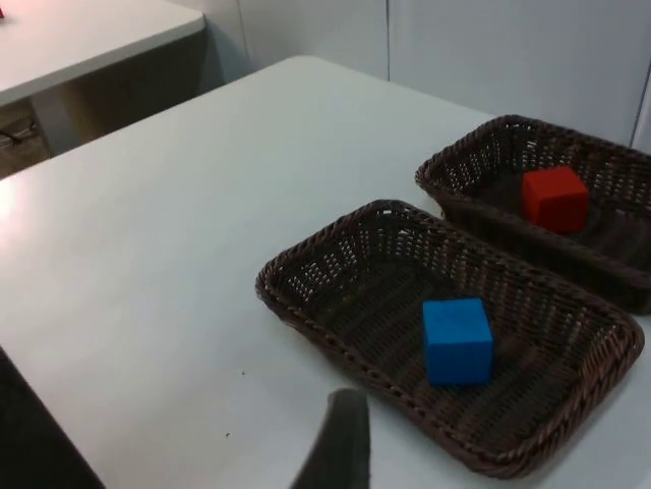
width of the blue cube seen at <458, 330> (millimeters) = 52
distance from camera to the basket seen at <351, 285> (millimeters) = 617
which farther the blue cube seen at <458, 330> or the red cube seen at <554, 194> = red cube
